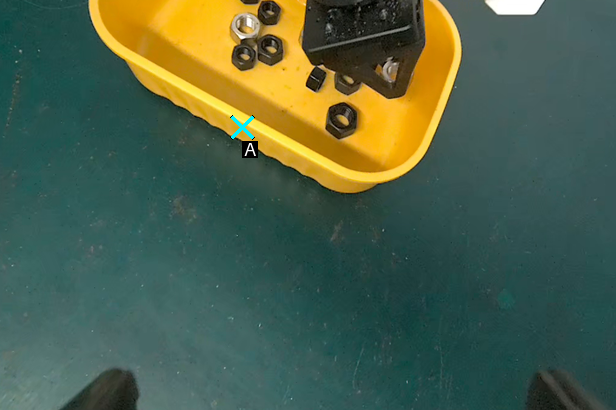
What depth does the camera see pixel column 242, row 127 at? 0.282 metres.
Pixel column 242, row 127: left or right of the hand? Left.
